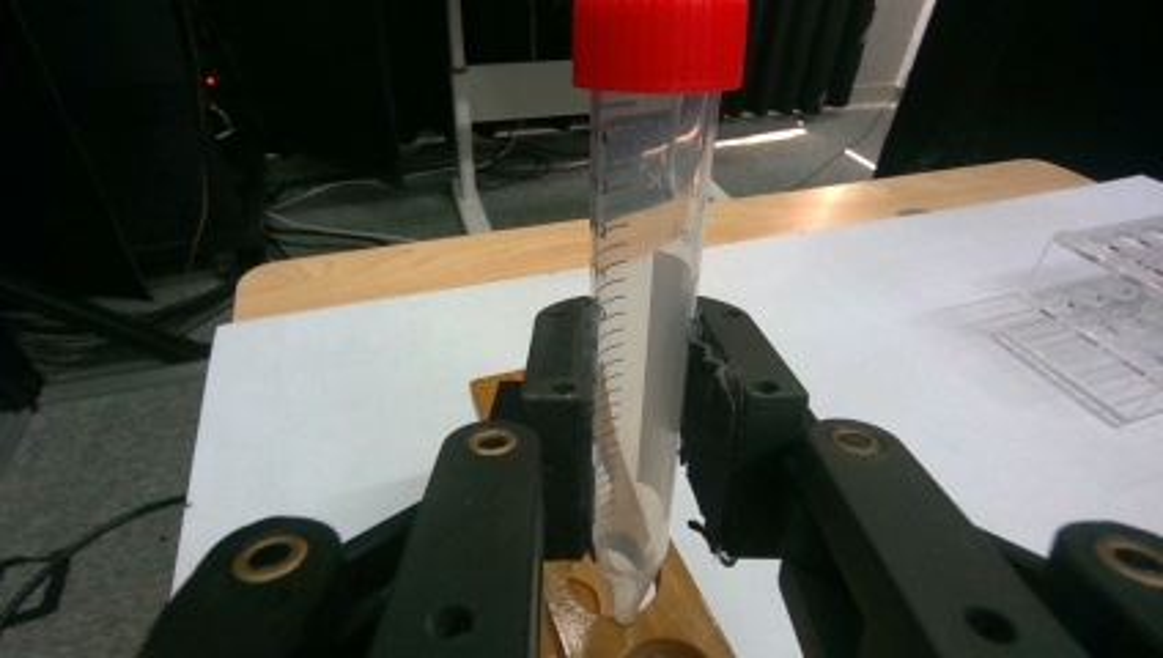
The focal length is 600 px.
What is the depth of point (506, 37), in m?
1.767
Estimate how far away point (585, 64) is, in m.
0.071
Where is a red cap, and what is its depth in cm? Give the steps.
Pixel: (665, 47)
Edge pixels: (574, 46), (744, 46)
Apparent size = 744 − 574 = 170 px
Physical size ≈ 2.0 cm
Depth = focal length × physical size / apparent size = 600 × 2.0 / 170 = 7.1 cm
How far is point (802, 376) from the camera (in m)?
0.325
